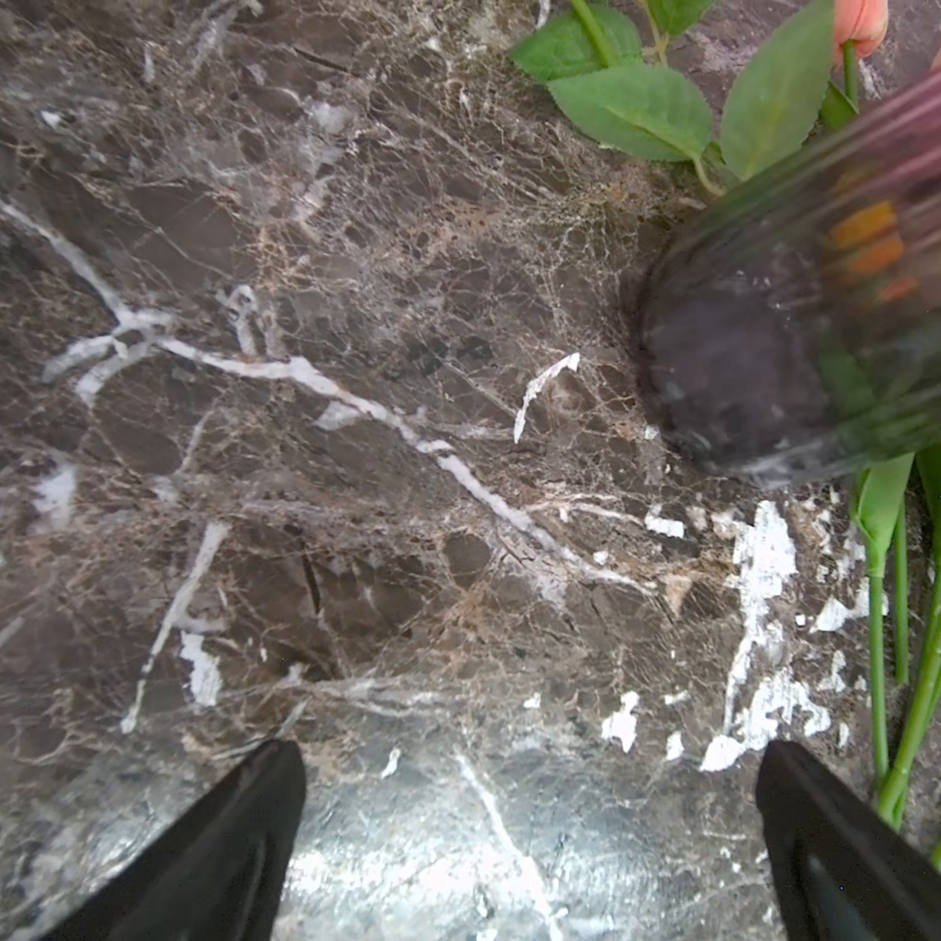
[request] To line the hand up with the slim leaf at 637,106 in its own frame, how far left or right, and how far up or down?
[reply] Right: 1.7 in and up: 4.5 in
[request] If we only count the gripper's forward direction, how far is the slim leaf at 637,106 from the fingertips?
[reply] 7.0 in
